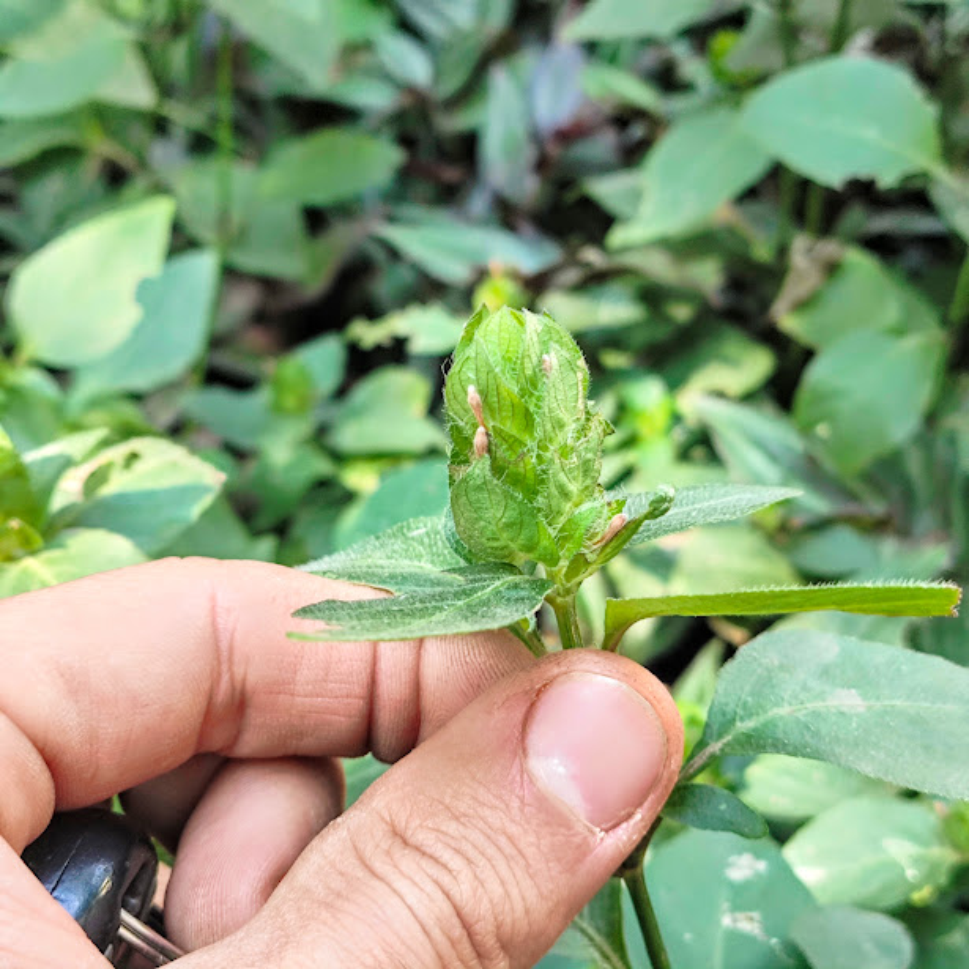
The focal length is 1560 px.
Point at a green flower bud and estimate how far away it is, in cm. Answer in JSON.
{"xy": [523, 443], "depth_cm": 17.9}
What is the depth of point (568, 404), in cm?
17.8
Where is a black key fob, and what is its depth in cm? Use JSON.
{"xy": [96, 872], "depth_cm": 20.3}
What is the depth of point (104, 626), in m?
0.222
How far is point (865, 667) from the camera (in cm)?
19.8
